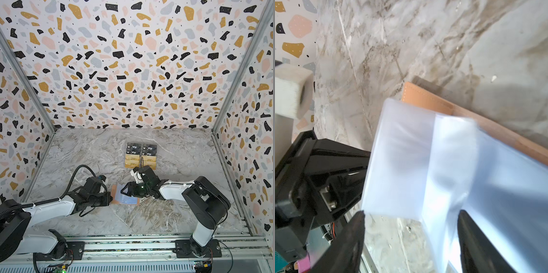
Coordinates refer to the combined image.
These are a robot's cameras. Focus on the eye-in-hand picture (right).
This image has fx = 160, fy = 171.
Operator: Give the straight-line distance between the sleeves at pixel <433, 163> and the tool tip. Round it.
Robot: approx. 0.03 meters
